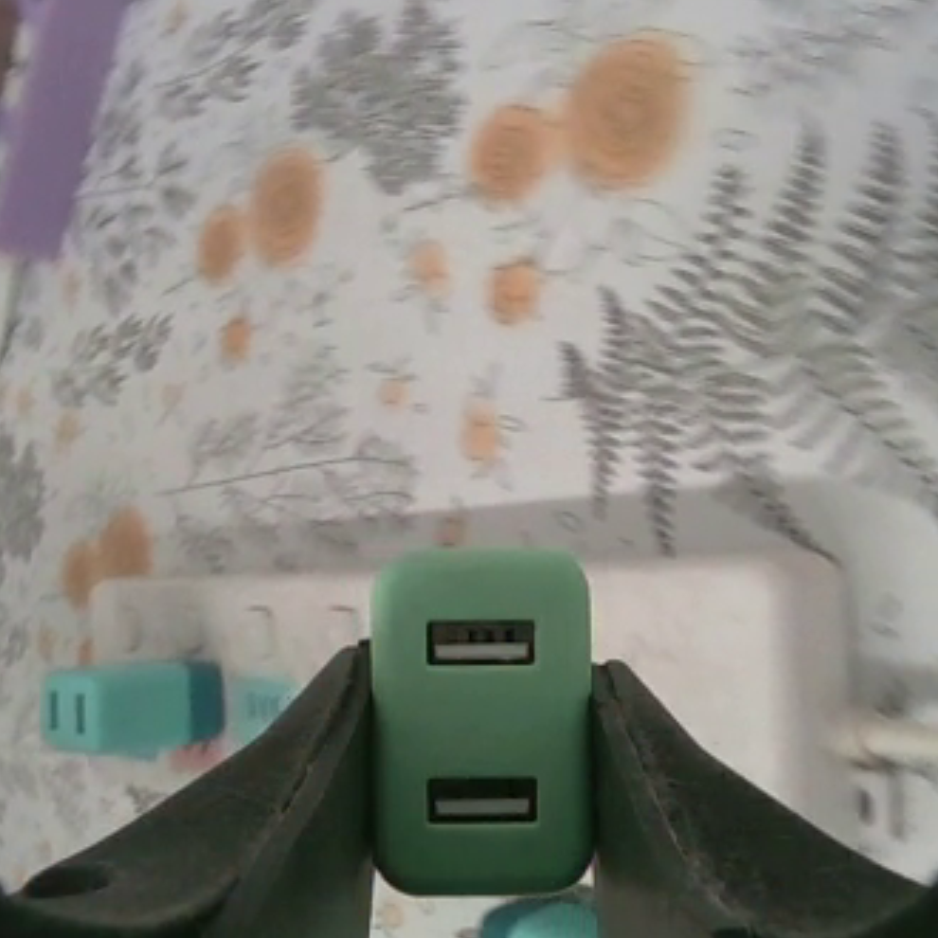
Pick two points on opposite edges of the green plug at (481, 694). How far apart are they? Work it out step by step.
Actual span ~ 3.9 cm
Edge pixels: (481, 552), (481, 893)
Apparent span = 893 - 552 = 341 px
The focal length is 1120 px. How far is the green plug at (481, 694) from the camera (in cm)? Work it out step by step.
Depth = focal length * actual span / apparent span = 1120 * 3.9 / 341 = 12.8 cm
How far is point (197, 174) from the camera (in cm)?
43.2
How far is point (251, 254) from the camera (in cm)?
40.8
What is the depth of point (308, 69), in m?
0.383
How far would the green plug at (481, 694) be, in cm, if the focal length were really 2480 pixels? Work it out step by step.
Depth = focal length * actual span / apparent span = 2480 * 3.9 / 341 = 28.4 cm
